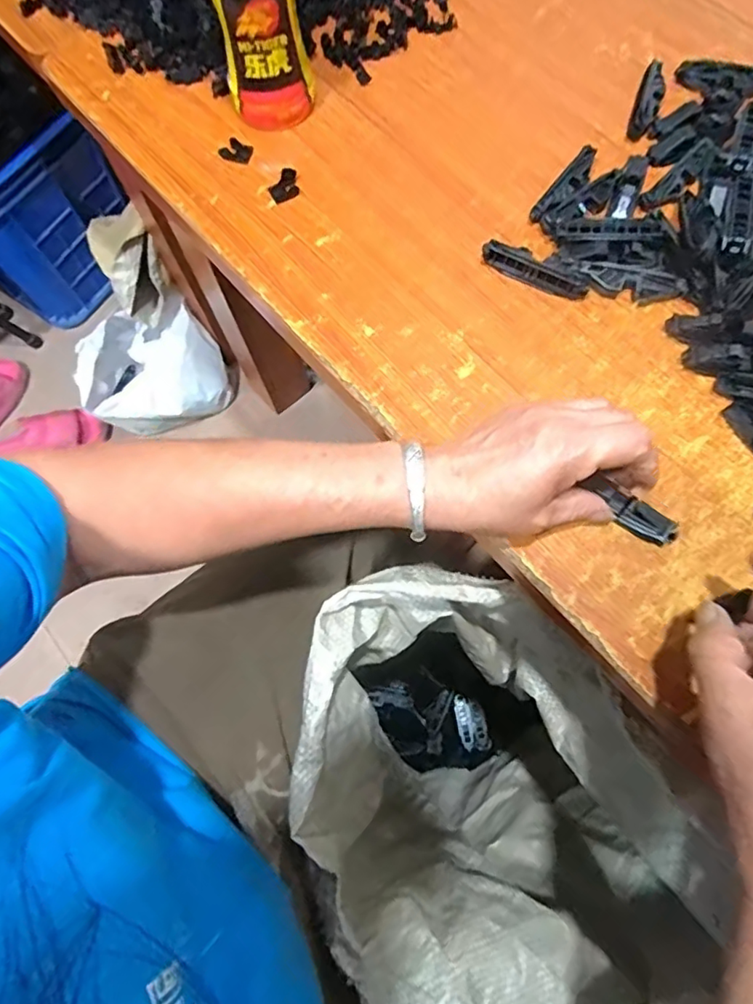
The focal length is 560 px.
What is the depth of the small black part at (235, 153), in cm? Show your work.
Edges: (219, 148), (248, 163)
Actual span ≈ 2.8 cm
Apparent span = √((248 − 219)² + (163 − 148)²) = 33 px
Depth = focal length × actual span ÷ apparent span = 560 × 2.8 ÷ 33 = 47.5 cm
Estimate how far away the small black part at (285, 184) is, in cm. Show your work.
Edges: (283, 167), (283, 203)
Actual span ≈ 2.9 cm
Apparent span = 203 − 167 = 36 px
Depth = focal length × actual span ÷ apparent span = 560 × 2.9 ÷ 36 = 45.1 cm
